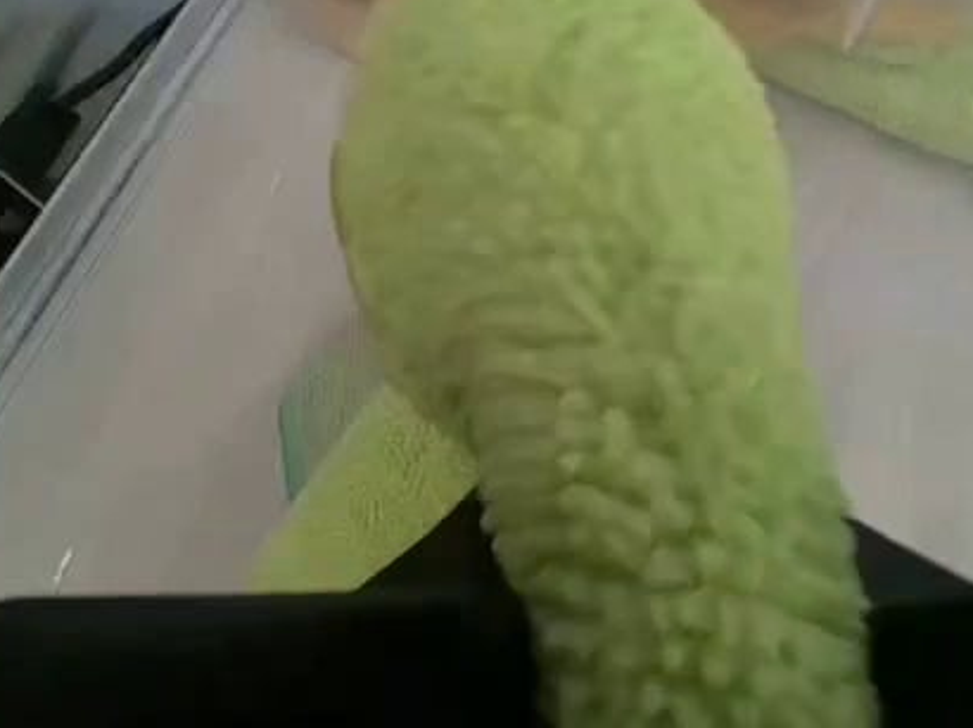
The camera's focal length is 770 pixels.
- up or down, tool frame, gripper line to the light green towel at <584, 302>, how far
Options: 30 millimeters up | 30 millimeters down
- 30 millimeters up
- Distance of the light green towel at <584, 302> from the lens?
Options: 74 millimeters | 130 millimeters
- 74 millimeters
